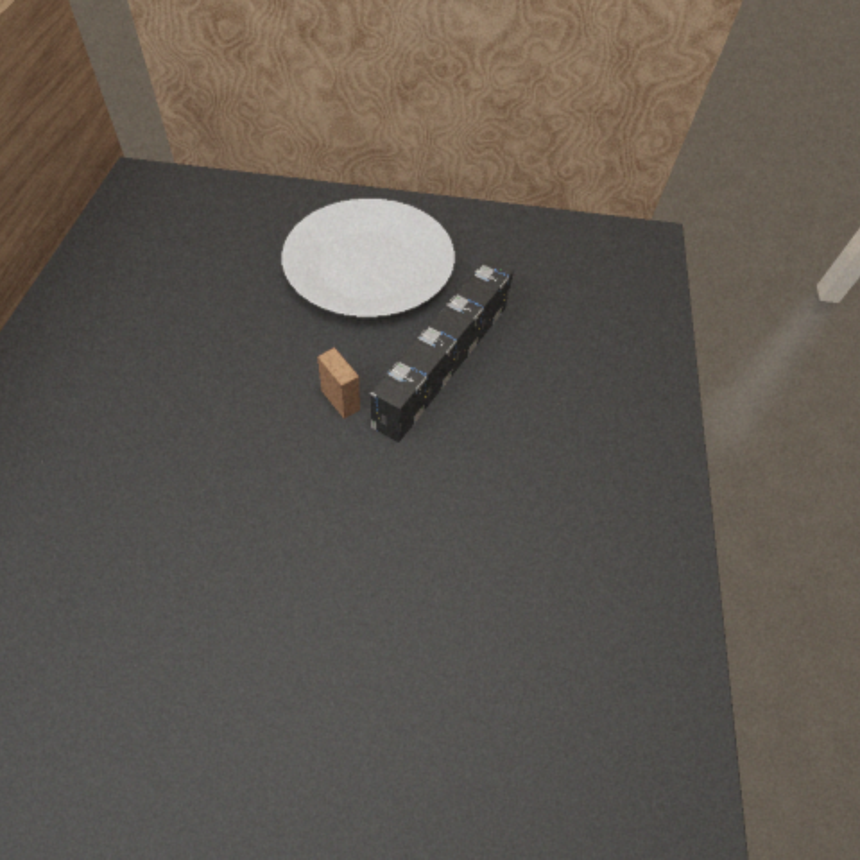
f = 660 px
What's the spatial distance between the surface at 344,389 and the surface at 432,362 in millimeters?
98

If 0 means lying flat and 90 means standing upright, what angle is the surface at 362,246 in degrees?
0

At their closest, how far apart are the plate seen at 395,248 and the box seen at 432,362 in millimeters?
39

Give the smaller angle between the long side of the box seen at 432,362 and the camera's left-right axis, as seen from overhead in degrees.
58

